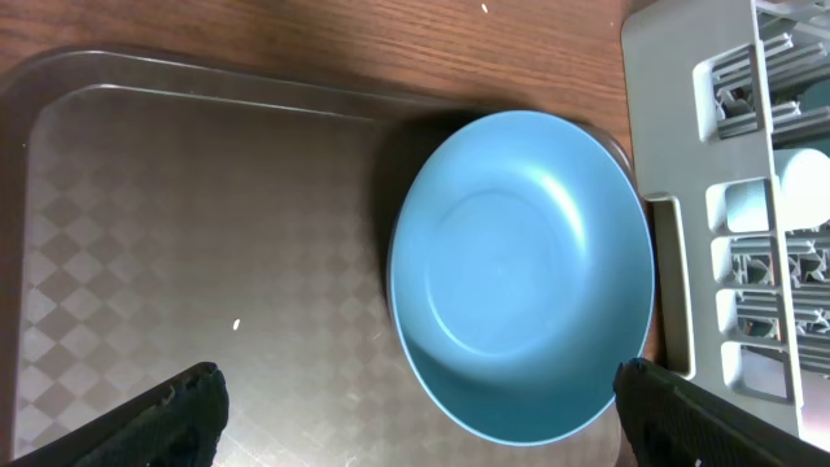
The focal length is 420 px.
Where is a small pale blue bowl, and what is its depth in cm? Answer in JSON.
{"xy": [520, 278], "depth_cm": 30.8}
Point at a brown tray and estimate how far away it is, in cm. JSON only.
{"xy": [205, 182], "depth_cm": 22.8}
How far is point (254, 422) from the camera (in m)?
0.230
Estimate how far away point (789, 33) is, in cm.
36.1
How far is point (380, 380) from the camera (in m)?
0.262
